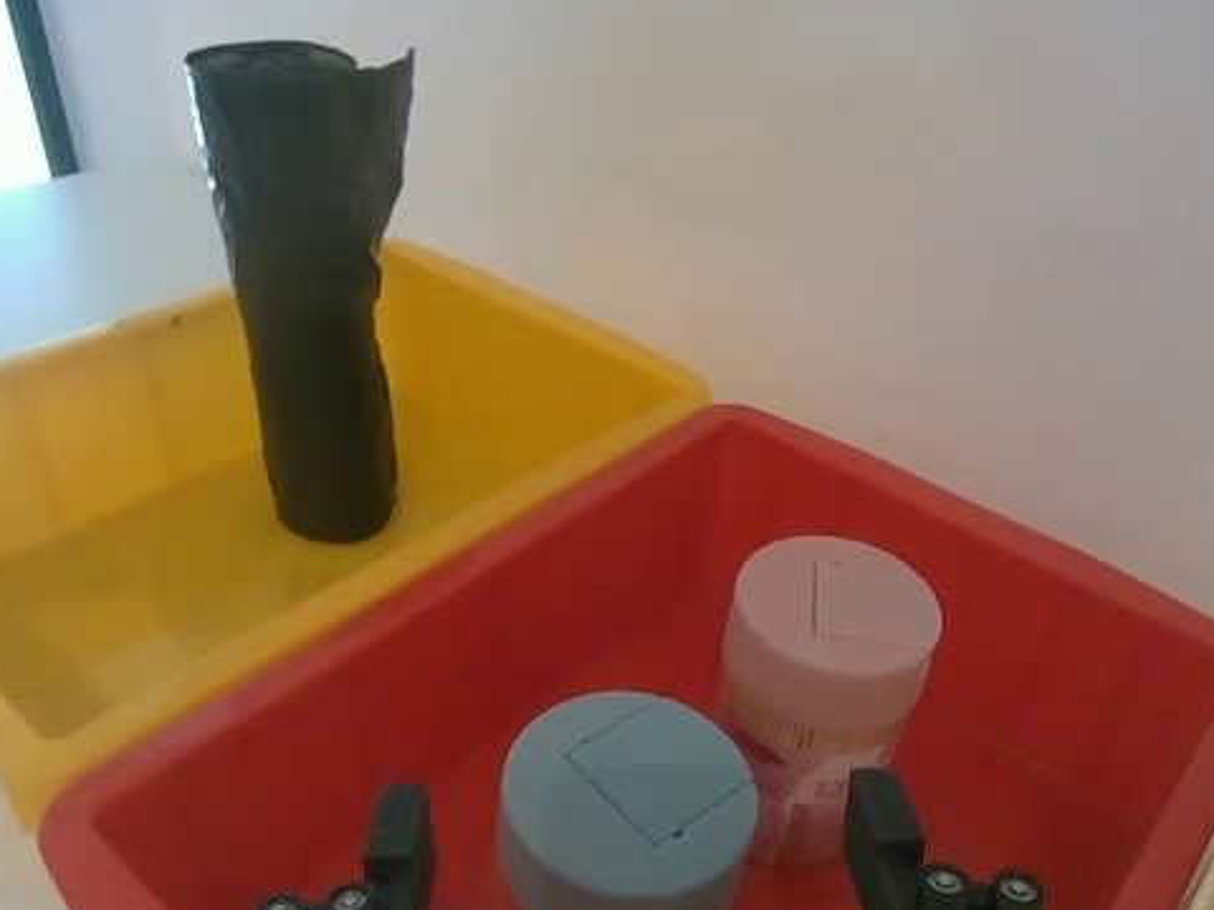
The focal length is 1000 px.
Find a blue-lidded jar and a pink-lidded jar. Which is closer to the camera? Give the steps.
Blue-lidded jar: at (623, 850), depth ≈ 17.5 cm
Pink-lidded jar: at (830, 686), depth ≈ 21.9 cm
Comparison: 17.5 < 21.9
Answer: blue-lidded jar
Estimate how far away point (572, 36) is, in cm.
36.7
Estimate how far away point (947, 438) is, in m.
0.338
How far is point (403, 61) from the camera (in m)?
0.271
